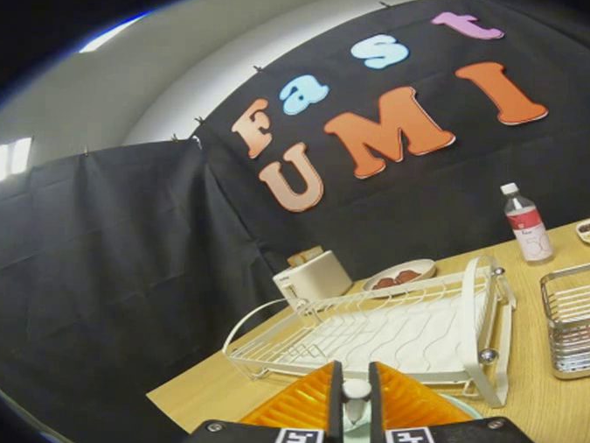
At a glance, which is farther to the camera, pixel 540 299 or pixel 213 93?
pixel 213 93

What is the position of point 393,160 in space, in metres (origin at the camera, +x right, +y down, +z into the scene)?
(0.265, -0.202, 0.751)

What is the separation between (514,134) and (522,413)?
27.02 inches

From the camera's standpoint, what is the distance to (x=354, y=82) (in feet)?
2.519

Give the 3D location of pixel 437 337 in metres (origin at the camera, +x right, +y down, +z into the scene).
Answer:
(0.193, 0.180, 0.327)

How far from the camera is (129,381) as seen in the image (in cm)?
78.4

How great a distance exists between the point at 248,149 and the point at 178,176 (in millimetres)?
368

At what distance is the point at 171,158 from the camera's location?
1.235m

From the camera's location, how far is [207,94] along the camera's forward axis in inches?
52.19

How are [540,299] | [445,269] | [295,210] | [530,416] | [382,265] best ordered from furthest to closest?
[295,210] → [382,265] → [445,269] → [540,299] → [530,416]

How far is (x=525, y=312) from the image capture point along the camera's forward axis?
0.278 meters

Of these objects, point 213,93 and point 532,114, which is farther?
point 213,93

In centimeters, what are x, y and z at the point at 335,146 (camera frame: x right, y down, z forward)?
(11.6, -27.0, 86.3)

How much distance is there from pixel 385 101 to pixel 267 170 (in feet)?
1.713

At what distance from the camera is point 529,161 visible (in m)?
0.512

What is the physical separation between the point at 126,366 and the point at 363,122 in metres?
1.246

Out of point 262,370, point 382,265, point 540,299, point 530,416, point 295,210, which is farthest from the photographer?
point 295,210

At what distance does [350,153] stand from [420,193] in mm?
256

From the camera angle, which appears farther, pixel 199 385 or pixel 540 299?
pixel 199 385

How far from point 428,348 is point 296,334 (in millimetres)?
352

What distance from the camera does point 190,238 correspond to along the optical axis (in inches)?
46.02

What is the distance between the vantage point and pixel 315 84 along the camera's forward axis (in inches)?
33.64

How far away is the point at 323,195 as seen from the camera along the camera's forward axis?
0.934m
